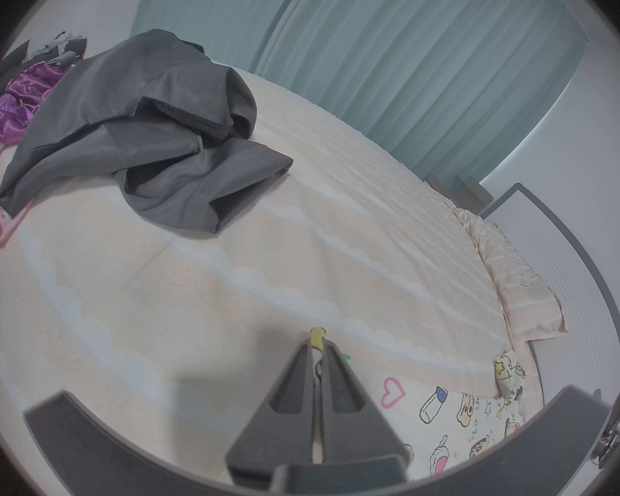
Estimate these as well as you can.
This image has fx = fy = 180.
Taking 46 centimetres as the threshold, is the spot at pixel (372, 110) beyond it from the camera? yes
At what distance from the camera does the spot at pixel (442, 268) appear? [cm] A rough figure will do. 28 centimetres
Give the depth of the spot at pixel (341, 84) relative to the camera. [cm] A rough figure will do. 86 centimetres
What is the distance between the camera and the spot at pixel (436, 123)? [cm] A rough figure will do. 89 centimetres
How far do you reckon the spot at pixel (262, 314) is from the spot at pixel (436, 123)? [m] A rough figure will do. 1.43 metres
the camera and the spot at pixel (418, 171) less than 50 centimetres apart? no
